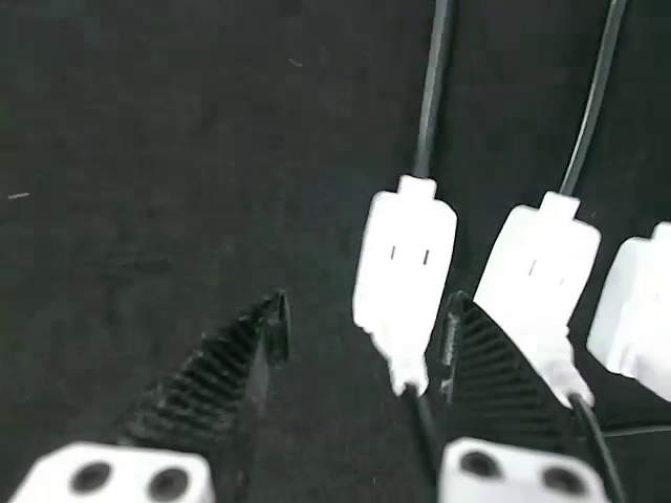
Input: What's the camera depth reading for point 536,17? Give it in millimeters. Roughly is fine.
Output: About 158 millimetres
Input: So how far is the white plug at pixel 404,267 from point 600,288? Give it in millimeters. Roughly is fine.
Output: About 79 millimetres
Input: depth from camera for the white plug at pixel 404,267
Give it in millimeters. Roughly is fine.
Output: About 169 millimetres
